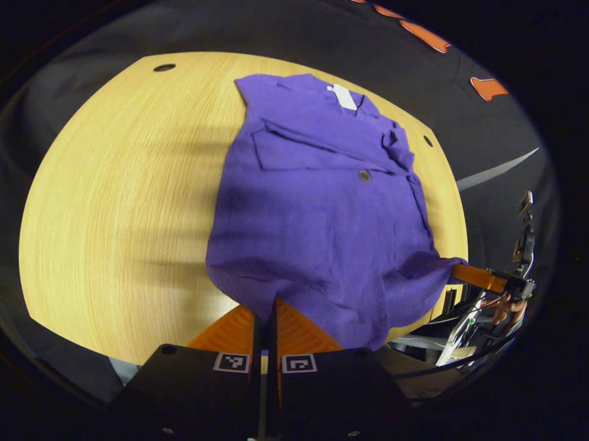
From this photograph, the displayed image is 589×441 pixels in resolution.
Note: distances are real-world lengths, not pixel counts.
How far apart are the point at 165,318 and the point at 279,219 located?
19.5 cm

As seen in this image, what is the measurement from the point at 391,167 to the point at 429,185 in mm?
210

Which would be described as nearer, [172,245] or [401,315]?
[172,245]

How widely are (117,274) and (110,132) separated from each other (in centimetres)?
25.0

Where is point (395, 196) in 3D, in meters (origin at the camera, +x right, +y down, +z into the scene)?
(0.193, -0.052, 0.336)

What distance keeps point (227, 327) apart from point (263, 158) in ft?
0.76

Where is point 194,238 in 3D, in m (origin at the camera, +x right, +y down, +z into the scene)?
(-0.111, 0.023, 0.199)

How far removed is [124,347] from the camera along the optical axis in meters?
0.12

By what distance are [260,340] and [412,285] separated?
25.8cm

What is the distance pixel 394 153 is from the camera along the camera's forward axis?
1.158 feet

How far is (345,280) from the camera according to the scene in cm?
24.9

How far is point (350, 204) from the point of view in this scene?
0.29 m

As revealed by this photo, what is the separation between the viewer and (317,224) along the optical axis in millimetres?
258

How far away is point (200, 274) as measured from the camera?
0.19 meters

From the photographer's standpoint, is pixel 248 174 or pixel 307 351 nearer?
pixel 307 351

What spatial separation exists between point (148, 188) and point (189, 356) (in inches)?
8.75

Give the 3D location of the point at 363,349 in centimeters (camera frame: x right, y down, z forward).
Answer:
(3.5, 6.7, 6.8)

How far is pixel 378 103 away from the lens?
1.528ft

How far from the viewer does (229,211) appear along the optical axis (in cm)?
22.1

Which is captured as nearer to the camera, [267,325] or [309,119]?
[267,325]

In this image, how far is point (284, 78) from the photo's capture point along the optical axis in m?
0.33

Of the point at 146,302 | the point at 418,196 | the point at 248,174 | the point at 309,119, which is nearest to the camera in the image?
the point at 146,302

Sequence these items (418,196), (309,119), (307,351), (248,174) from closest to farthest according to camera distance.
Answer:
(307,351) → (248,174) → (309,119) → (418,196)
